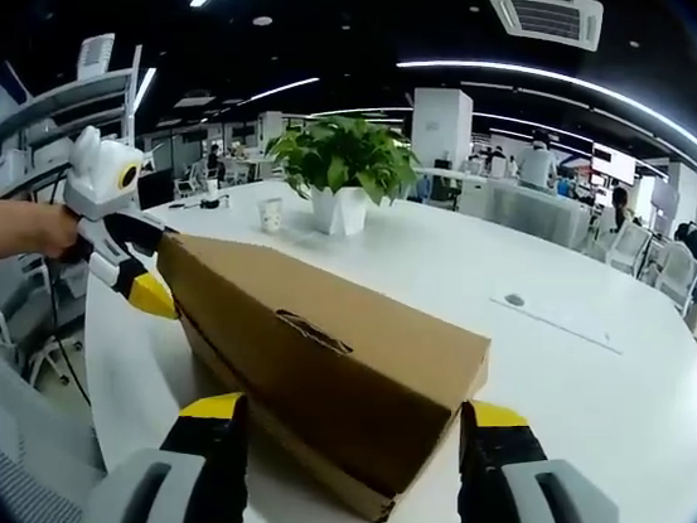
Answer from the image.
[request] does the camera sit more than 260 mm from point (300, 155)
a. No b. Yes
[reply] b
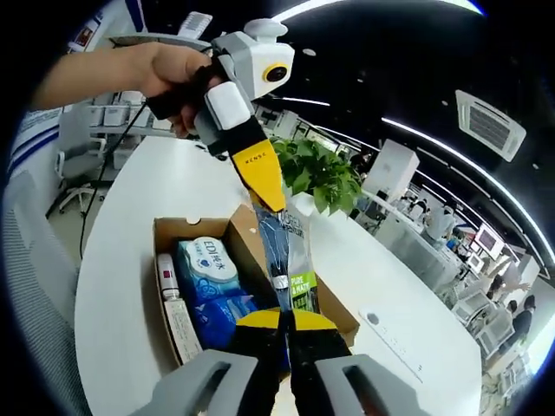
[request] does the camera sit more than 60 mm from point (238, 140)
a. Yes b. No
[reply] a
